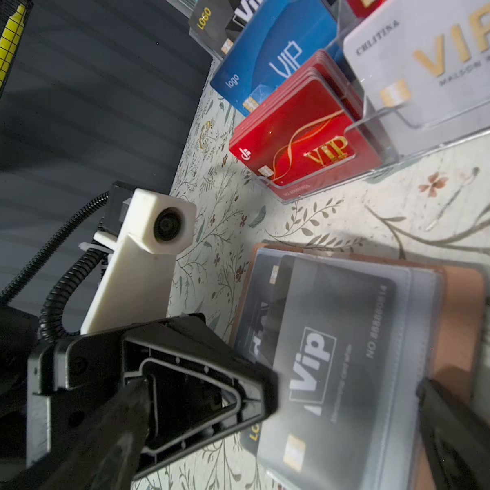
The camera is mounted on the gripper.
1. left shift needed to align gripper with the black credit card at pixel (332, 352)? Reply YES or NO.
NO
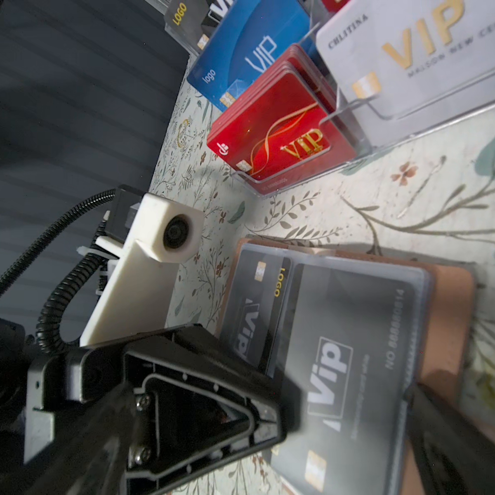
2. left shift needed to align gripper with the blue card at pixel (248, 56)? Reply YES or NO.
YES
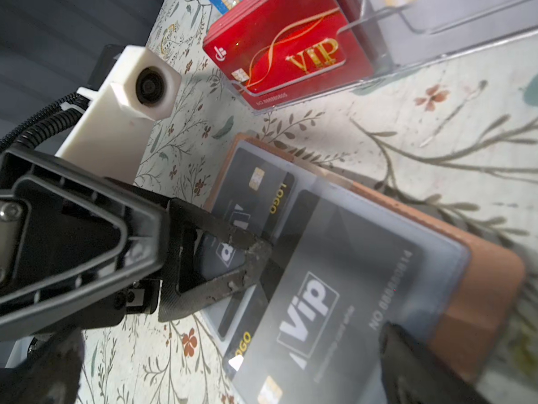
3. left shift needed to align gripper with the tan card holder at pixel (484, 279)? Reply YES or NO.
NO
